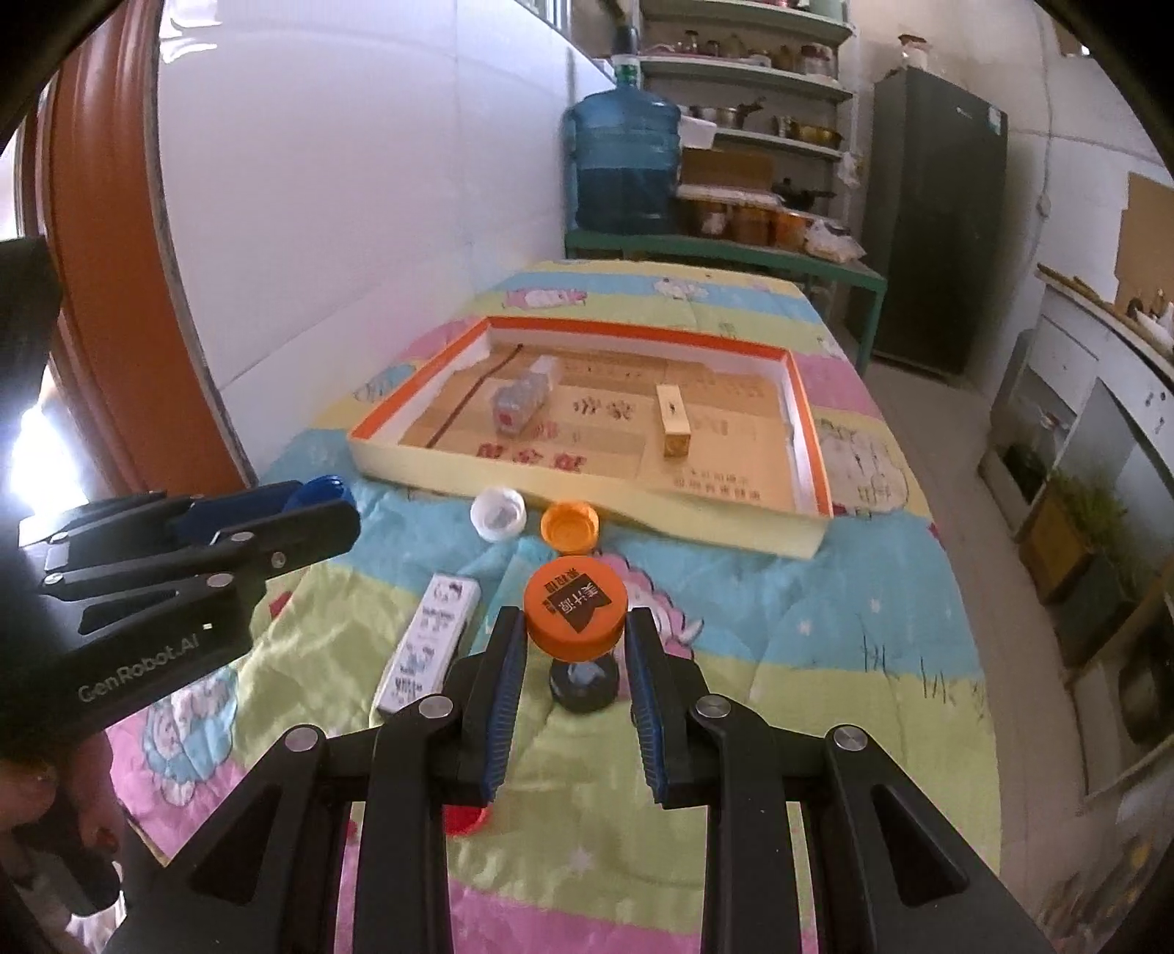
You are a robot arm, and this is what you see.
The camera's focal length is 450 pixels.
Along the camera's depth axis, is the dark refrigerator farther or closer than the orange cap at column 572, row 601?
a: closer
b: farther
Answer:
b: farther
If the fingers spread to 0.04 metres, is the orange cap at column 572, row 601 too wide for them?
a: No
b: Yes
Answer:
a: No
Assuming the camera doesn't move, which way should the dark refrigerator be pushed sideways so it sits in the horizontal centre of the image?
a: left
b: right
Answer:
a: left
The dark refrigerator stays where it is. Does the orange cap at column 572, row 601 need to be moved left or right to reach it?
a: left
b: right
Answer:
b: right
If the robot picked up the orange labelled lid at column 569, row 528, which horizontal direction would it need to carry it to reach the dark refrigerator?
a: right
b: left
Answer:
a: right
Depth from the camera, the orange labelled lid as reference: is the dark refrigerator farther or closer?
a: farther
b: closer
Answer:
a: farther
